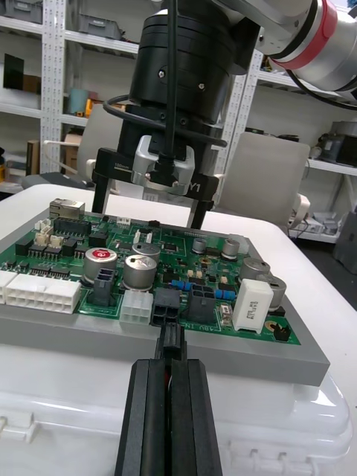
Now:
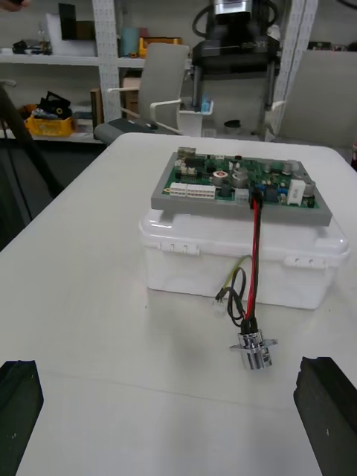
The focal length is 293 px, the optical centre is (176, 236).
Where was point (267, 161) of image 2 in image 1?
[199, 233]
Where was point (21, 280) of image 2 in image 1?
out of view
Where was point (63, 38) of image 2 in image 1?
[4, 86]
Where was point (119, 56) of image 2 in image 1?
[64, 112]
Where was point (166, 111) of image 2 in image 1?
hidden
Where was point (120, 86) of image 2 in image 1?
[61, 141]
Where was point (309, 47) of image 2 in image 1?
[247, 131]
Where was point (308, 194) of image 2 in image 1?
[273, 307]
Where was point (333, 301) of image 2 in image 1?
out of view
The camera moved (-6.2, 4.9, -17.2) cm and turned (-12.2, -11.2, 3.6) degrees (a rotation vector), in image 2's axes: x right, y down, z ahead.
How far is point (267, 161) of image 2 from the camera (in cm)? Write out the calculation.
Match in image 1: (199, 233)
Lens distortion: small
Corrected for the turn = (199, 233) rotated by (12.2, 11.2, -3.6) degrees = (258, 165)
Disparity in x = 258 - 267 = -9 px, too small to triangulate
Depth by eye ≈ 43.0 cm
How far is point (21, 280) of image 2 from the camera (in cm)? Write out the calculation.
Match in image 1: out of view, so can't triangulate
Depth by eye ≈ 42.6 cm
